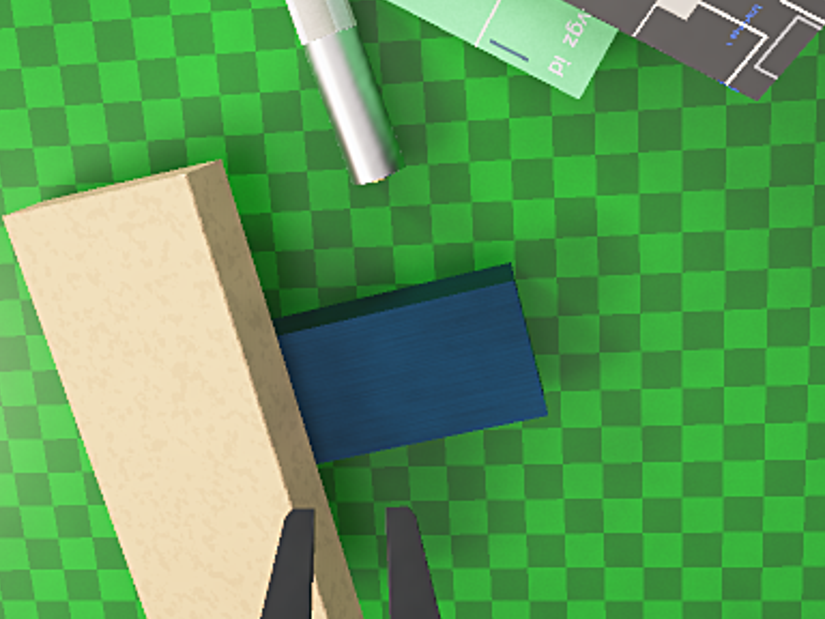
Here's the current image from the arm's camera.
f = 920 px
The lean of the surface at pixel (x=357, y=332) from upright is 89°.
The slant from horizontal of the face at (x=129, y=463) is 19°.
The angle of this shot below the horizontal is 72°.
